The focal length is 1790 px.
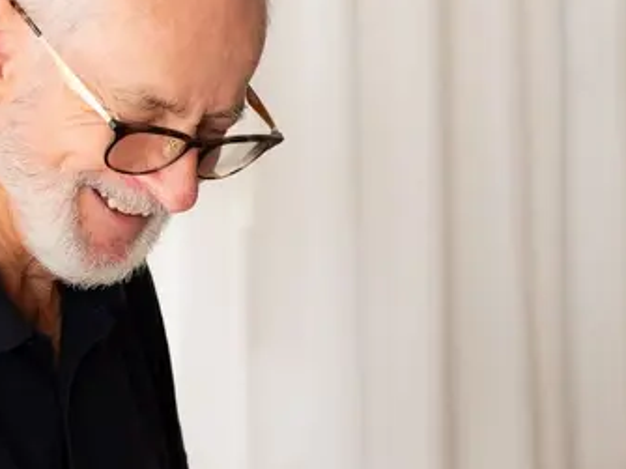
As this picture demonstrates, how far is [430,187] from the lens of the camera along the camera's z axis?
2.37m

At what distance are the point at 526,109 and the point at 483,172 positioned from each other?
0.45 ft

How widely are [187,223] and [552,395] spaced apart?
843 mm

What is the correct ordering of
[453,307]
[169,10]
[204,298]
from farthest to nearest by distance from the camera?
[453,307]
[204,298]
[169,10]

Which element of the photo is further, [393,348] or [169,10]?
[393,348]

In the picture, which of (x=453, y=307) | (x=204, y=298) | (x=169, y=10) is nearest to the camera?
(x=169, y=10)

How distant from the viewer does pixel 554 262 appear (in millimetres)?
2647

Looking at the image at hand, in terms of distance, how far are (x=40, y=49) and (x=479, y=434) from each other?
57.3 inches

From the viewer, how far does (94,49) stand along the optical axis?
1.23m

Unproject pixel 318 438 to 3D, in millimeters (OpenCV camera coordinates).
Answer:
(7, 249, 2189)

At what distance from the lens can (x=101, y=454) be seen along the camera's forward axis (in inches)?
56.2

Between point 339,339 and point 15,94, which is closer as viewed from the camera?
point 15,94

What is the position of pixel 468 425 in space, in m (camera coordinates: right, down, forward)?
(0.22, 0.27, 2.56)

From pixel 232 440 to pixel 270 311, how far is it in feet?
0.52

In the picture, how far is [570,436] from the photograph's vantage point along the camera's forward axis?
2.73m

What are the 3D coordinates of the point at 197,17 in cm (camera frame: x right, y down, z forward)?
(-8, -15, 123)

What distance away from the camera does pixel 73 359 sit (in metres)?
1.41

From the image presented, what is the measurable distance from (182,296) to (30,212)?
0.75 m

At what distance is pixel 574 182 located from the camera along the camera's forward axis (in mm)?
2717

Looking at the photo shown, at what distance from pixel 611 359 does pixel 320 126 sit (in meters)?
0.79

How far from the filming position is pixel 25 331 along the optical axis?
1.33 m

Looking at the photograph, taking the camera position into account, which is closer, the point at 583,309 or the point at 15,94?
the point at 15,94

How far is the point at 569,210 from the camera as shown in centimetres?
271
